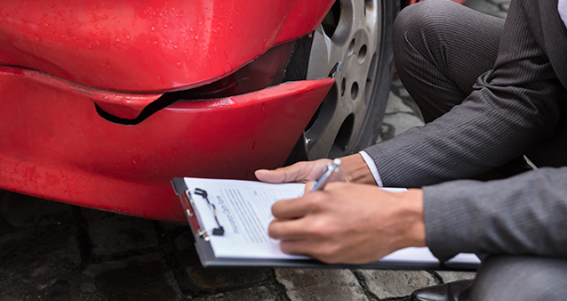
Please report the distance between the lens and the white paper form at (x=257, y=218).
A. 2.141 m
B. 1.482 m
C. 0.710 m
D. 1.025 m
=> C
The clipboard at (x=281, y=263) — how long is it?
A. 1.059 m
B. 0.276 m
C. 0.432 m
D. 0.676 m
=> B
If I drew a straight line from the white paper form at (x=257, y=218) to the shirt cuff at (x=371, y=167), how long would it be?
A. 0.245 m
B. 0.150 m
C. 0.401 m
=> A
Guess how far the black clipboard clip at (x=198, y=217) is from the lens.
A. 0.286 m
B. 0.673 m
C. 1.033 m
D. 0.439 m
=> B
